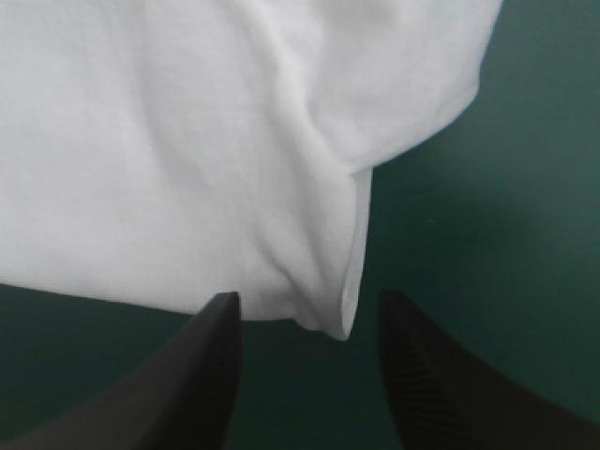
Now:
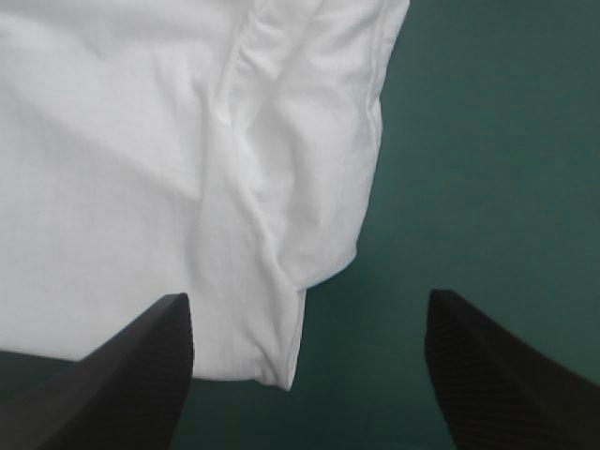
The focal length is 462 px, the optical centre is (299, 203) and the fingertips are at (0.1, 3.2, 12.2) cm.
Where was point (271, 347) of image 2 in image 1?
[307, 277]
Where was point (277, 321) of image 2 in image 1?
[315, 231]
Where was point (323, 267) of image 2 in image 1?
[408, 123]
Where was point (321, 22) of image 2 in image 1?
out of view
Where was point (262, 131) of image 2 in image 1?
out of view
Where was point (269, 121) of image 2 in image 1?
out of view
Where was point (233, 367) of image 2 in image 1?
[247, 302]
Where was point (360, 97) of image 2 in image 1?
out of view
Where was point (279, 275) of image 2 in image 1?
[316, 146]
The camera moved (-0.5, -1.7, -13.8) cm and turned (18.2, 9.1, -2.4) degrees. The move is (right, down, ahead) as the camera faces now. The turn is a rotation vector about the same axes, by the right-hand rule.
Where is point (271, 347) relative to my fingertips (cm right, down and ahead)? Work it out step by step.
In image 1: (307, 277)
Lens distortion: small
Without the rotation = (307, 277) rotated by (-18.2, -9.1, 2.4) degrees = (222, 442)
Shift in y = 442 - 347 = 95 px
Pixels from centre = 442 - 203 = 239 px
Depth = (focal length × move down - pixels from centre × move ahead) / shift = (462 × (-1.7) - 239 × (-13.8)) / 95 = (-785.4 - (-3298.2)) / 95 = 2512.8 / 95 = 26.5 cm
Right of the camera = (x - centre x) × depth / focal length = (271 - 299) × 26.5 / 462 = -1.6 cm
Down from the camera = (y - centre y) × depth / focal length = (347 - 203) × 26.5 / 462 = 8.3 cm
From the fingertips = (right, down, depth) - fingertips = (-1.6, 8.3, 26.5) - (0.1, 3.2, 12.2) = (-1.7, 5.1, 14.3) cm
Between the fingers? no
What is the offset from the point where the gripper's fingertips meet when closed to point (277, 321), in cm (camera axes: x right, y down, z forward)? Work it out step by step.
In image 1: (315, 231)
Lens distortion: small
Without the rotation = (315, 231) rotated by (-18.2, -9.1, 2.4) degrees = (235, 387)
Shift in y = 387 - 321 = 66 px
Pixels from centre = 387 - 203 = 184 px
Depth = (focal length × move down - pixels from centre × move ahead) / shift = (462 × (-1.7) - 184 × (-13.8)) / 66 = (-785.4 - (-2539.2)) / 66 = 1753.8 / 66 = 26.6 cm
Right of the camera = (x - centre x) × depth / focal length = (277 - 299) × 26.6 / 462 = -1.3 cm
Down from the camera = (y - centre y) × depth / focal length = (321 - 203) × 26.6 / 462 = 6.8 cm
From the fingertips = (right, down, depth) - fingertips = (-1.3, 6.8, 26.6) - (0.1, 3.2, 12.2) = (-1.4, 3.6, 14.4) cm
Between the fingers? no
